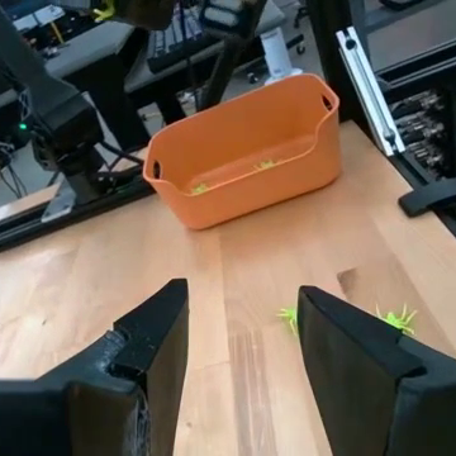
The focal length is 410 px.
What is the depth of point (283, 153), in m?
0.50
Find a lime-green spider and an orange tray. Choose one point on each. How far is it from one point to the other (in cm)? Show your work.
Lime-green spider: pixel (286, 314), depth: about 31.4 cm
Orange tray: pixel (247, 153), depth: about 51.9 cm
Gap across the image: about 16.2 cm
Depth gap = 51.9 - 31.4 = 20.5 cm
Straight-line distance = sqrt(gap across the image^2 + depth gap^2) = sqrt(16.2^2 + 20.5^2) = 26.1 cm
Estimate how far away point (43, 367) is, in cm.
37.7
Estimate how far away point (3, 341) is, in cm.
43.7
